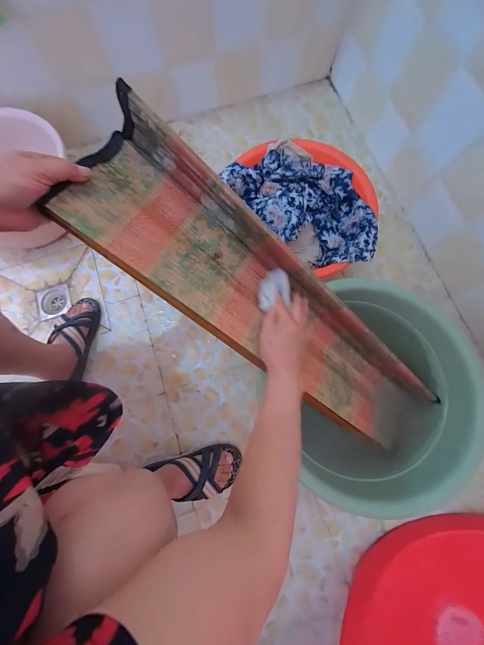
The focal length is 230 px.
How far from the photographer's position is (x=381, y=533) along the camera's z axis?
20.88 inches

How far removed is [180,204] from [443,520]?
33.86 inches

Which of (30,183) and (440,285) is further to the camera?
(440,285)

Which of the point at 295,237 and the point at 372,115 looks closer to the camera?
the point at 295,237

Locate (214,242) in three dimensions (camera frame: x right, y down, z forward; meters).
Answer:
(-0.048, -0.138, 0.389)

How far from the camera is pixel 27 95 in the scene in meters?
0.55

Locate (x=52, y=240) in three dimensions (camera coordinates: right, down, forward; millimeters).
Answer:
(-553, -238, 662)

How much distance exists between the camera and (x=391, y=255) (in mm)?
697

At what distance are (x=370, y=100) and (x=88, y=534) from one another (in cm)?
121.1

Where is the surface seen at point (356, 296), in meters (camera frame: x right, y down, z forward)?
(0.263, -0.059, 0.520)

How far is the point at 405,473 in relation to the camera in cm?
46.2

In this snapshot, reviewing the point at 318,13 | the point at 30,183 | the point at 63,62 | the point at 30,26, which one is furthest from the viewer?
the point at 318,13

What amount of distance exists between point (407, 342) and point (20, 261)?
3.513 ft

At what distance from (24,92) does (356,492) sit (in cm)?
115.6

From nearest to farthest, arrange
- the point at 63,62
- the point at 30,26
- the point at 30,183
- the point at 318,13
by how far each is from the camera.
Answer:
the point at 30,183, the point at 30,26, the point at 63,62, the point at 318,13

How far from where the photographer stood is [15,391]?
343 mm

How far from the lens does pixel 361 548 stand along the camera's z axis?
20.90 inches

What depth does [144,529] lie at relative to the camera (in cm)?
18.7

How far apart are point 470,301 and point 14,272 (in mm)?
1289

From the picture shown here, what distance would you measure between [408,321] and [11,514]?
66.2 cm

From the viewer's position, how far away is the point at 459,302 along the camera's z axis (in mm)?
625

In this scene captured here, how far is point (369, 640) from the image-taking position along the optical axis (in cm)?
55.5
